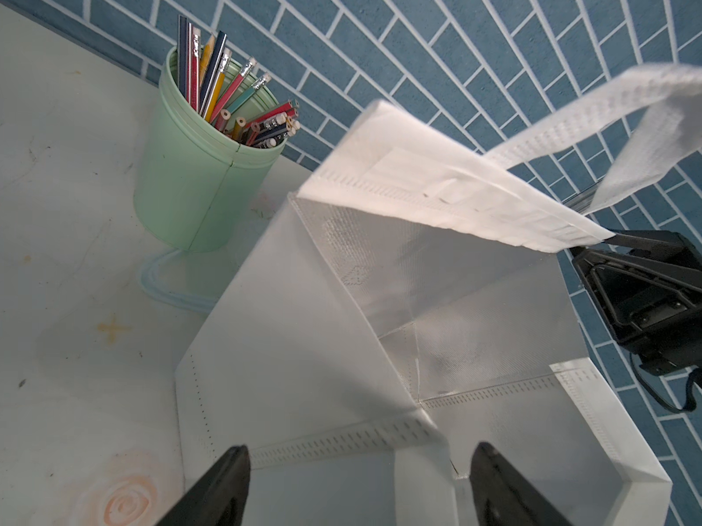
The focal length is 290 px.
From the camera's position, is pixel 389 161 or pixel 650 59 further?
pixel 650 59

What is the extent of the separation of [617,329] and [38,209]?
485 millimetres

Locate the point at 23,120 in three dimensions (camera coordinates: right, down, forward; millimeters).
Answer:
(-318, -130, 305)

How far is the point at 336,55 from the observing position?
1.471 ft

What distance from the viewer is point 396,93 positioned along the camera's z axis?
501 mm

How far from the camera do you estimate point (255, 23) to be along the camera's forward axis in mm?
410

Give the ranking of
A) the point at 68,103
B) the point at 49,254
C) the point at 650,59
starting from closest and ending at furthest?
the point at 49,254, the point at 68,103, the point at 650,59

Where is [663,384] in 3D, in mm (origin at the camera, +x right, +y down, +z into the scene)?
(629, 228, 557)

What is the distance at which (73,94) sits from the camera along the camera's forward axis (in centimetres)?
34.9

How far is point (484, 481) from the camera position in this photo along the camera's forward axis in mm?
77

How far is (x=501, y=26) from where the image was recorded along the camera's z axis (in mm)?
442

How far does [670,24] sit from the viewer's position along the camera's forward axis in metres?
0.463

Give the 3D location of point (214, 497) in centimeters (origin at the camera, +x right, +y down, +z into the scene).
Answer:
(-3.3, 5.3, 6.9)

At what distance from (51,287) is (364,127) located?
32.0 centimetres

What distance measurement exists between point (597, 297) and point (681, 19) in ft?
1.838

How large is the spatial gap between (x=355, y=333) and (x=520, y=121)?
63.6 centimetres

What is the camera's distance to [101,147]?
339mm

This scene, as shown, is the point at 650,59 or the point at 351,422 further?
the point at 650,59

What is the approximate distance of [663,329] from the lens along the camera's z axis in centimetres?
18.9

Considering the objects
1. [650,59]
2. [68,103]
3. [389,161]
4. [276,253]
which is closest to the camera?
[389,161]

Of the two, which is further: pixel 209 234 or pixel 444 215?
pixel 209 234

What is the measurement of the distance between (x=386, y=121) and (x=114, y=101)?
0.452m

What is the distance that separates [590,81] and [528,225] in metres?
0.572
